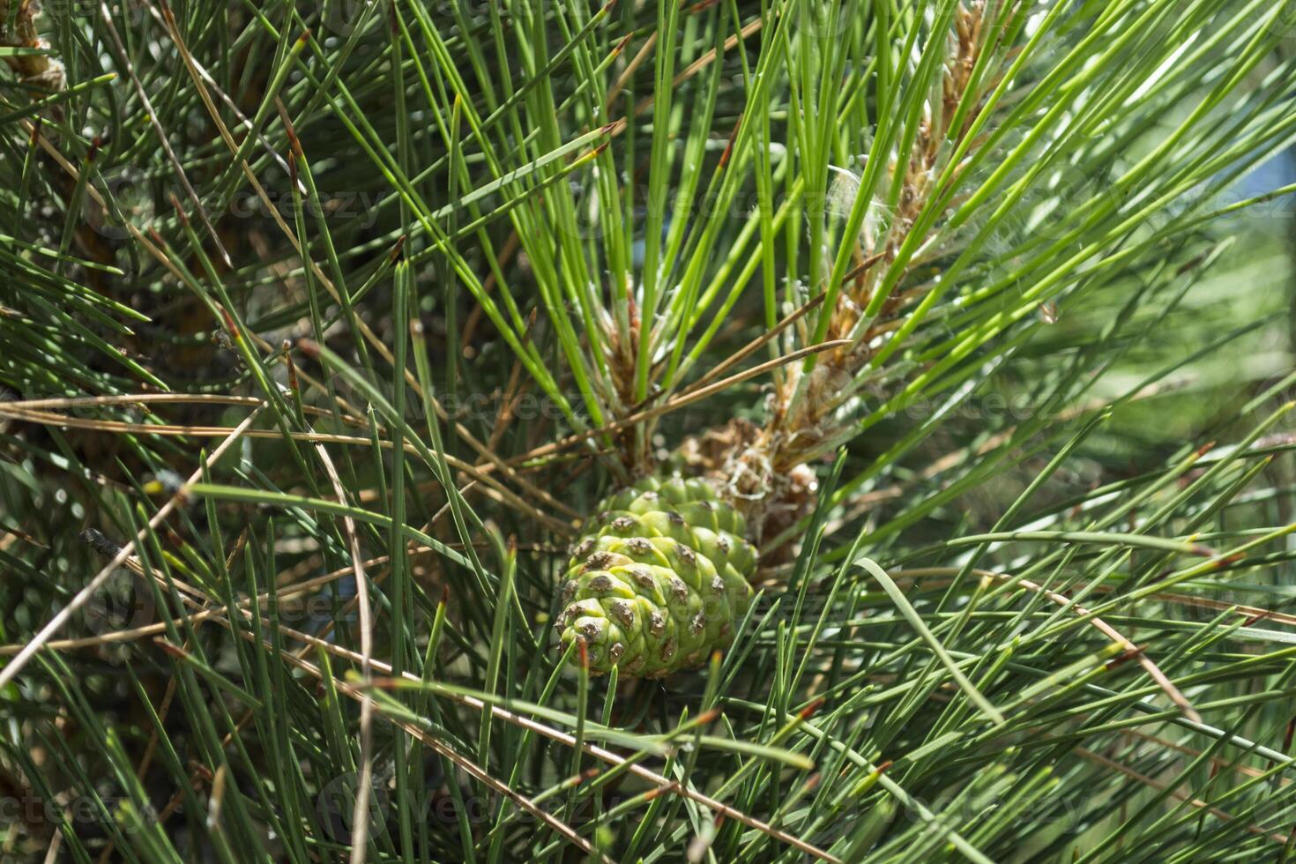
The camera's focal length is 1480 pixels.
Operator: Not the length, the width: how wide is the green pine cone?
Robot: About 0.046 meters.
Operator: Looking at this photo, what's the depth of the green pine cone?
Robot: About 0.370 meters.
